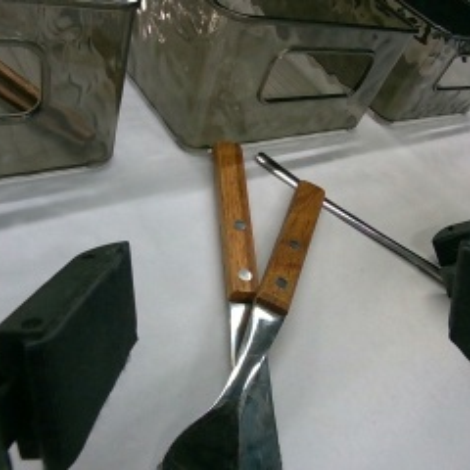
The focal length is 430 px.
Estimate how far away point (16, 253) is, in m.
0.15
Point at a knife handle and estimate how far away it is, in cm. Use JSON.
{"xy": [277, 292], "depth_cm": 15.9}
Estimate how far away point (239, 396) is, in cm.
14.3
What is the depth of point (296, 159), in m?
0.26
